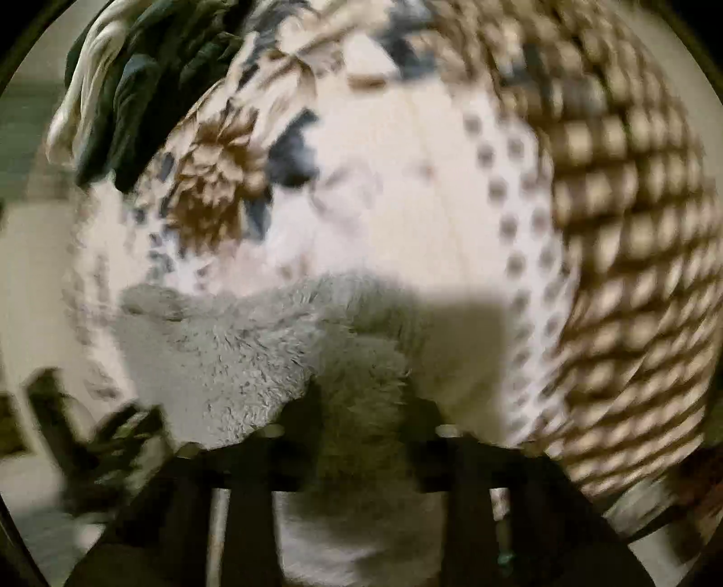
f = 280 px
Q: what depth is pixel (239, 99) at
Round it. Don't use digits.
A: eighteen centimetres
Q: depth check: pixel (491, 408) beyond pixel (415, 421)? (yes/no)
A: yes
Q: How far is pixel (238, 508) from where the picture was taken? Round it. Don't use digits.
A: five centimetres
Q: Is pixel (460, 386) in excess of 8 centimetres from the lens? (yes/no)
A: yes
Q: Going by depth from the camera, is pixel (211, 121) the nearer one relative to pixel (425, 303)? (yes/no)
A: no
Q: Length of the straight line joining pixel (425, 303) and pixel (415, 421)? Round it. Don't use digits.
A: eight centimetres
